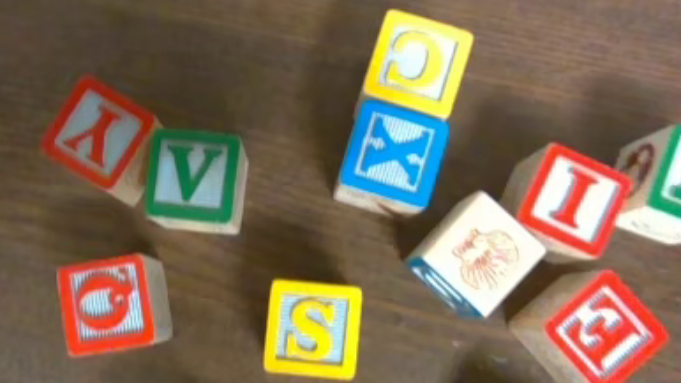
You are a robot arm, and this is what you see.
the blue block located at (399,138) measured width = 32 mm
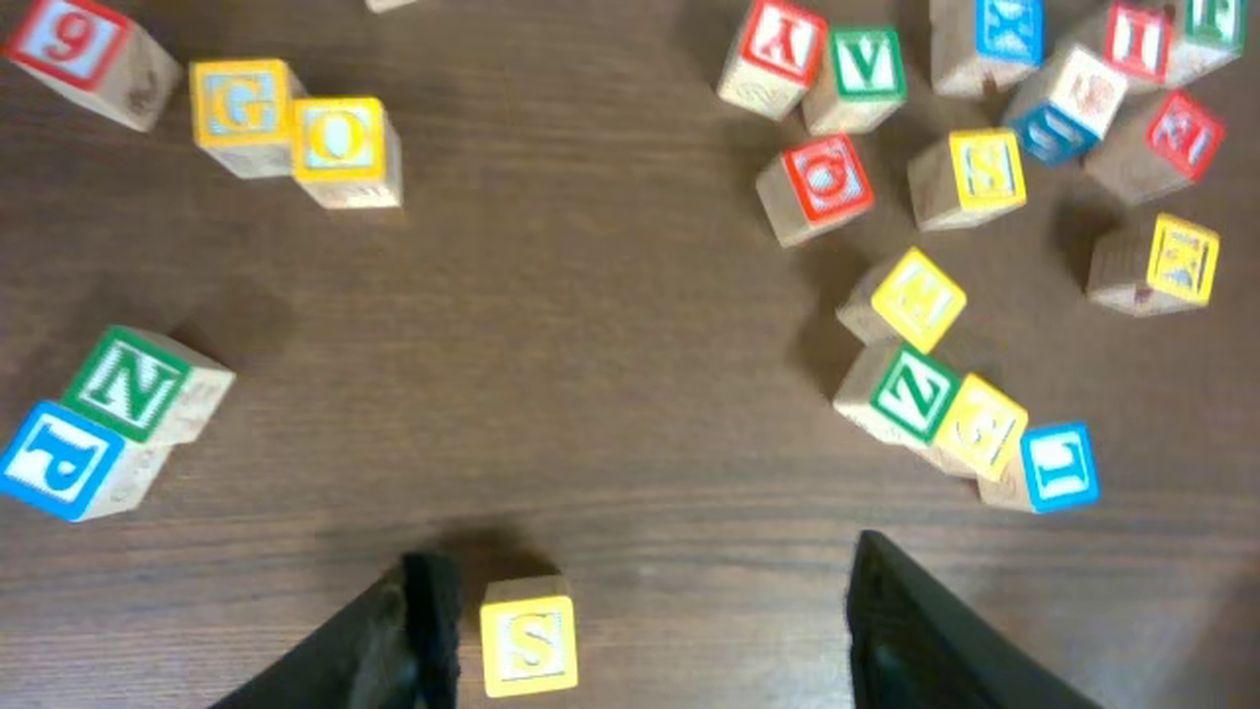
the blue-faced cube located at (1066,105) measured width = 39 mm
